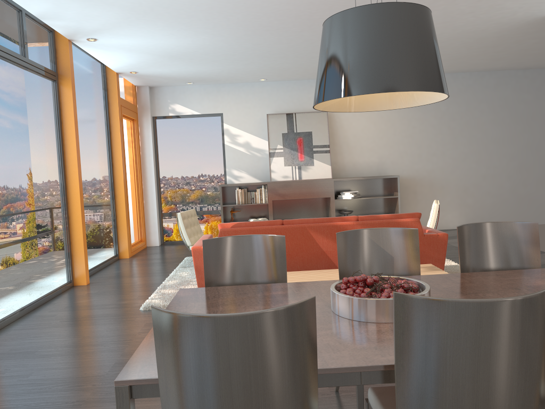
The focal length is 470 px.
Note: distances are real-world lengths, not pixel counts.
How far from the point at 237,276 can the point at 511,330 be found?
1.75 metres

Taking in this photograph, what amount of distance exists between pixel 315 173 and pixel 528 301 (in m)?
7.95

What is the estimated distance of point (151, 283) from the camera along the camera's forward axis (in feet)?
19.8

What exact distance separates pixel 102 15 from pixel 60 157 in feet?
6.13

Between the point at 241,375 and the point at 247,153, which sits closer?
the point at 241,375

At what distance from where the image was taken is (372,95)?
89.9 inches

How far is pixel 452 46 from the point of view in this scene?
730cm

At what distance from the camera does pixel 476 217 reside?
9.64 meters

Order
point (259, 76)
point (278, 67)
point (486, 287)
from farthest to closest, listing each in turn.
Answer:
point (259, 76), point (278, 67), point (486, 287)

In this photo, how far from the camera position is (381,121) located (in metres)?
9.49

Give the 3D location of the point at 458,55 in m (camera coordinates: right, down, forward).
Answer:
(3.14, -2.44, 7.98)

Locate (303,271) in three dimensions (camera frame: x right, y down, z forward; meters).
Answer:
(0.30, 0.69, 4.59)

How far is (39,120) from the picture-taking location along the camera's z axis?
549cm

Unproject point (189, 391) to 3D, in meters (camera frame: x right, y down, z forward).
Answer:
(-0.23, 0.52, 1.29)

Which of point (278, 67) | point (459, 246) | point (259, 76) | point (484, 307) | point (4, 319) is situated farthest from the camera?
point (259, 76)

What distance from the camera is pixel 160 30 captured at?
5809 millimetres

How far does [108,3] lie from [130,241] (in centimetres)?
443

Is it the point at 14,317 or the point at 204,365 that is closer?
the point at 204,365

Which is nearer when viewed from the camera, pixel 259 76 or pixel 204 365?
pixel 204 365

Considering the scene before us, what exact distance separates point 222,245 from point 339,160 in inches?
277

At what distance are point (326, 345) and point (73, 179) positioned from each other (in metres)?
5.25

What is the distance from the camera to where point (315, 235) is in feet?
15.5

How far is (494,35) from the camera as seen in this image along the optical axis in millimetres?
6816
